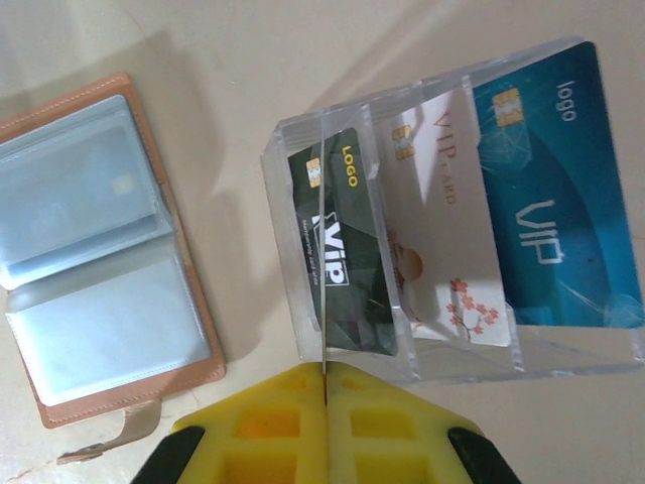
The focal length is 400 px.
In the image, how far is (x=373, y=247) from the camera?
0.143m

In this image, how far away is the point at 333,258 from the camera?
156 millimetres

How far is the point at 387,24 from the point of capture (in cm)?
18.2

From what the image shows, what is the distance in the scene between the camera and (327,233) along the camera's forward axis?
157 mm

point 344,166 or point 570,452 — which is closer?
point 344,166

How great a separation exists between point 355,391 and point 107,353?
0.165m

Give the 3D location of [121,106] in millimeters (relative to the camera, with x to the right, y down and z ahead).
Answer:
(-96, -65, 190)

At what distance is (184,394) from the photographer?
0.201m

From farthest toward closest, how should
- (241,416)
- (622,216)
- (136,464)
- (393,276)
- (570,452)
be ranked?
(136,464)
(570,452)
(393,276)
(622,216)
(241,416)

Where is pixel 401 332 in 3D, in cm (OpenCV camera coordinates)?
(2.9, 3.2, 14.0)

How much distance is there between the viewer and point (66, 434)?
208 millimetres

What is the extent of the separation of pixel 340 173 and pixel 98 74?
0.472ft

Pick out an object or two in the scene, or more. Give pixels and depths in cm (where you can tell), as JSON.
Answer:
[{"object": "black card", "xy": [338, 262], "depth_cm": 15.5}, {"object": "clear plastic box", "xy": [474, 355]}, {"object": "pale card", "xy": [82, 186], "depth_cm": 19.1}, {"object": "blue card", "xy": [539, 193]}, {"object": "white card", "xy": [443, 223]}]

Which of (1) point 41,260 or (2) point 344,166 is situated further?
(1) point 41,260

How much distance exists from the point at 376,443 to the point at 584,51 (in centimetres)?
11.8

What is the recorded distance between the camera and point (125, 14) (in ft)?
0.645

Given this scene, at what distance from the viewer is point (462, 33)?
0.585 feet

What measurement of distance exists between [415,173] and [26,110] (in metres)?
0.203
